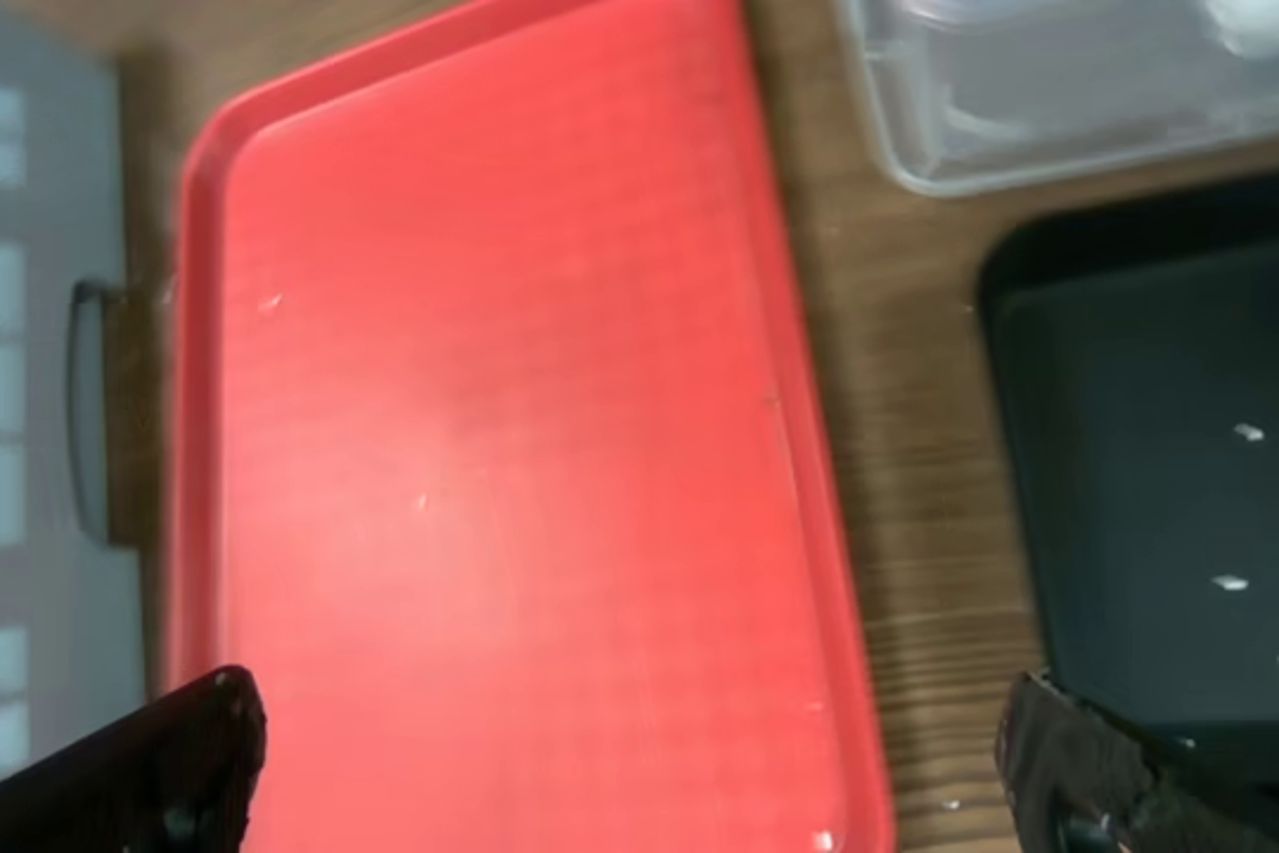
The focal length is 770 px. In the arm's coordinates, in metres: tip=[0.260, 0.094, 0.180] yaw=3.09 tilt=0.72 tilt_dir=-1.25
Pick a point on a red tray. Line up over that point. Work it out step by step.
Red tray: pixel (508, 558)
Spot straight below the gripper: (796, 641)
Gap right in the image ≈ -0.117 m
Gap up in the image ≈ 0.032 m
Image right, in the arm's axes = (cos(yaw), sin(yaw)) = (cos(3.09), sin(3.09)) = (-0.999, 0.052)
Image up, in the arm's axes = (-sin(yaw), cos(yaw)) = (-0.052, -0.999)
Move = gap right × image right + gap up × image up = -0.117 × (-0.999, 0.052) + 0.032 × (-0.052, -0.999) = (0.115, -0.038) m
Goal = tip + move = (0.260, 0.094) + (0.115, -0.038) = (0.375, 0.056) m
Length of the move = √(0.115² + (-0.038)²) = 0.121 m
Lined up to begin with (within 0.02 m)? 0.121 ≥ 0.02, so no
